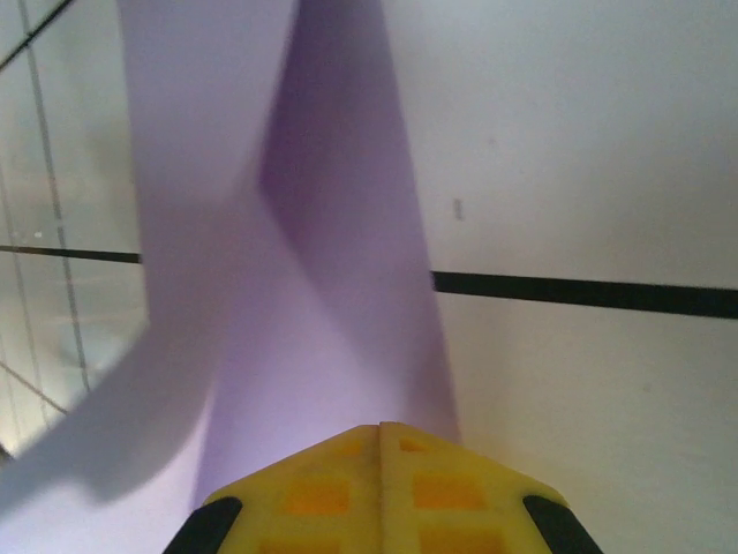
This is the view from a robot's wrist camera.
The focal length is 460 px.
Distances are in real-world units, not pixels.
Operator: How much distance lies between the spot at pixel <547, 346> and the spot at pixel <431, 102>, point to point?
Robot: 4.7 centimetres
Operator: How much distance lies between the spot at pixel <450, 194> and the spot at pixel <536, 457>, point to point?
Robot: 4.9 centimetres
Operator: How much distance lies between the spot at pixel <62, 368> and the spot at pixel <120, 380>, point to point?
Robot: 8.9 centimetres
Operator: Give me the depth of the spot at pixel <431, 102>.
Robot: 8.2 centimetres
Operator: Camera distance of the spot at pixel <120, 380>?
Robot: 20.6 centimetres
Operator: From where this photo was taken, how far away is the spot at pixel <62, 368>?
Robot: 26.4 centimetres
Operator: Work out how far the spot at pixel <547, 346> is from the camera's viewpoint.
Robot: 7.5 centimetres
